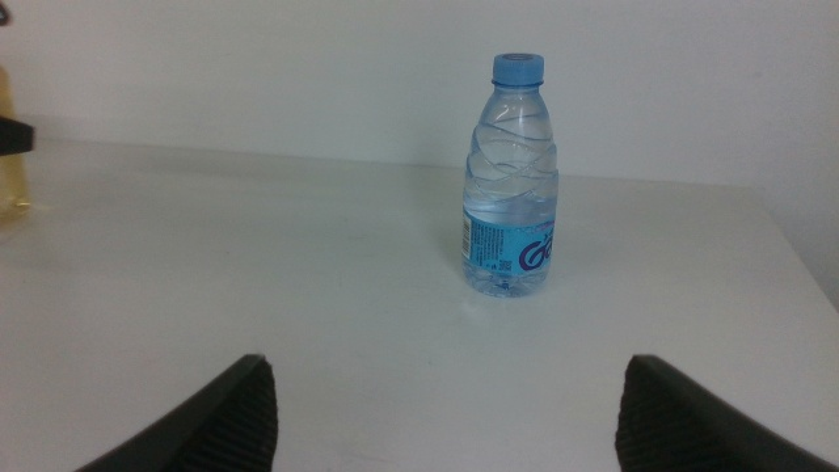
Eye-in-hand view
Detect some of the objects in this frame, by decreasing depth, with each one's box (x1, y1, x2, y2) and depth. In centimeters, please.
1. yellow plastic bottle: [0, 67, 30, 224], 55.4 cm
2. clear plastic water bottle: [463, 54, 558, 298], 38.1 cm

